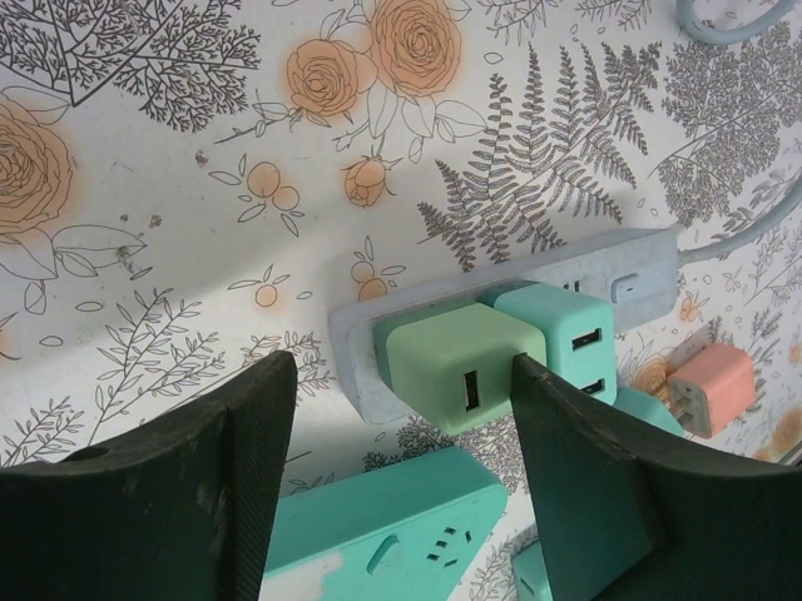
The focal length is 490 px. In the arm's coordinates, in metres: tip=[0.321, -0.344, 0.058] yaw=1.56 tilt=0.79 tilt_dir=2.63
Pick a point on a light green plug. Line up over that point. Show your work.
Light green plug: pixel (432, 371)
Spot straight below the gripper: (400, 363)
Error right in the image ~ 0.003 m
Error up in the image ~ 0.002 m
Image right, in the arm's axes = (cos(yaw), sin(yaw)) = (cos(1.56), sin(1.56)) = (0.011, 1.000)
Image up, in the arm's axes = (-sin(yaw), cos(yaw)) = (-1.000, 0.011)
Move = error right * image right + error up * image up = 0.003 * (0.011, 1.000) + 0.002 * (-1.000, 0.011) = (-0.002, 0.003) m
Goal = tip + move = (0.321, -0.344) + (-0.002, 0.003) = (0.319, -0.341) m
Length of the move = sqrt((-0.002)**2 + 0.003**2) = 0.004 m
Lined up to begin with (within 0.02 m)? 0.004 < 0.02, so yes
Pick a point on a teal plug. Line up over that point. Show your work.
Teal plug: pixel (564, 341)
Spot straight below the gripper: (400, 363)
Error right in the image ~ 0.049 m
Error up in the image ~ 0.006 m
Image right, in the arm's axes = (cos(yaw), sin(yaw)) = (cos(1.56), sin(1.56)) = (0.011, 1.000)
Image up, in the arm's axes = (-sin(yaw), cos(yaw)) = (-1.000, 0.011)
Move = error right * image right + error up * image up = 0.049 * (0.011, 1.000) + 0.006 * (-1.000, 0.011) = (-0.005, 0.049) m
Goal = tip + move = (0.321, -0.344) + (-0.005, 0.049) = (0.316, -0.295) m
Length of the move = sqrt((-0.005)**2 + 0.049**2) = 0.049 m
Lined up to begin with (within 0.02 m)? 0.049 >= 0.02, so no
